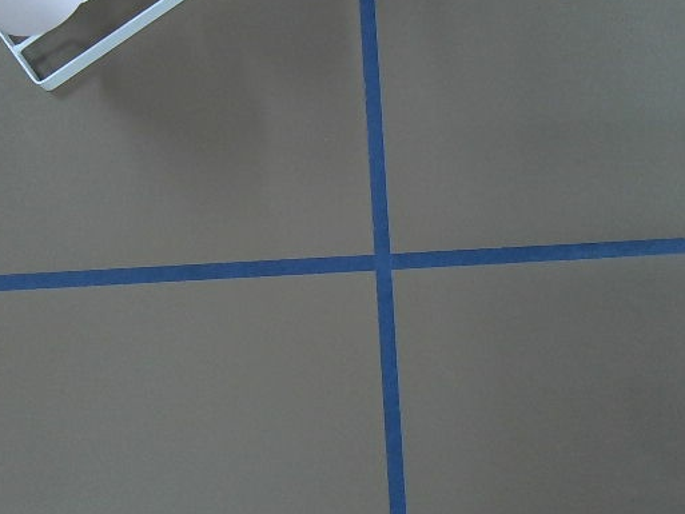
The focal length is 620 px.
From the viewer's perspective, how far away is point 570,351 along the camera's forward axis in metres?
0.388

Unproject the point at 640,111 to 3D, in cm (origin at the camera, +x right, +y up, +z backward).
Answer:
(18.7, 9.2, -39.4)

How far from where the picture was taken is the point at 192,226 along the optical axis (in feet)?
1.262

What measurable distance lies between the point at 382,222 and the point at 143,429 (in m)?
0.195

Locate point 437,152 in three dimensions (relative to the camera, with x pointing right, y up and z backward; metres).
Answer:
(0.059, 0.065, -0.390)

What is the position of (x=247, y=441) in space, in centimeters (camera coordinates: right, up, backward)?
(-5.8, -11.3, -38.2)

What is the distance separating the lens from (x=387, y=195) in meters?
0.388

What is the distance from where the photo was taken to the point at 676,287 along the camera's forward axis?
39.1 centimetres

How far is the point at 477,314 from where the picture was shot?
15.24 inches

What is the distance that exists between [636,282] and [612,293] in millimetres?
16

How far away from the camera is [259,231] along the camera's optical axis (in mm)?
385

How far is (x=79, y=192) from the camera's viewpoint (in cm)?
38.4

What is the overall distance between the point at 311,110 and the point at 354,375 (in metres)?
0.168

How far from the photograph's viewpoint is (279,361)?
15.10 inches

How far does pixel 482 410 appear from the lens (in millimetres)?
385

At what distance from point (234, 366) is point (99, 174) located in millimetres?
147

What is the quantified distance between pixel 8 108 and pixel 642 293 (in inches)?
16.28

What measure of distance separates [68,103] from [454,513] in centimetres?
34.9
